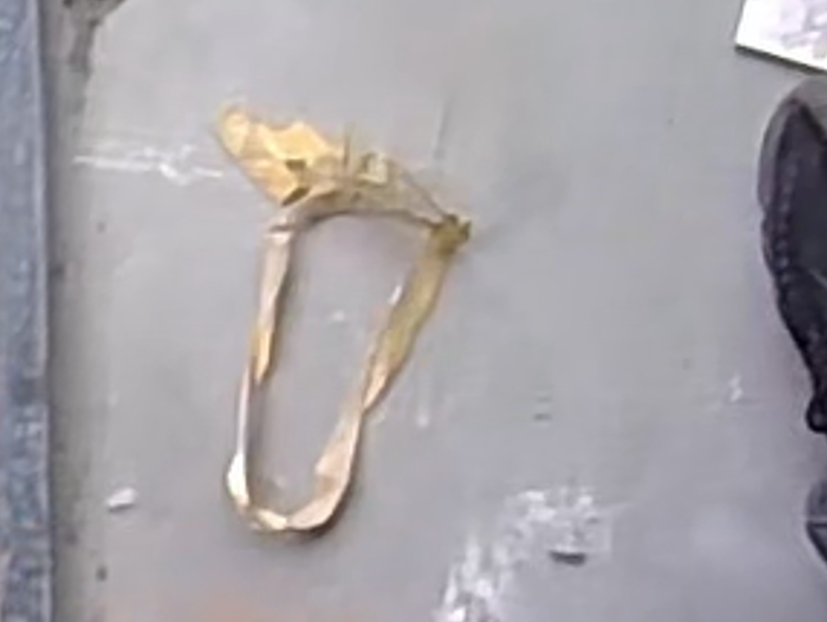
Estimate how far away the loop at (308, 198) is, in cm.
79.6
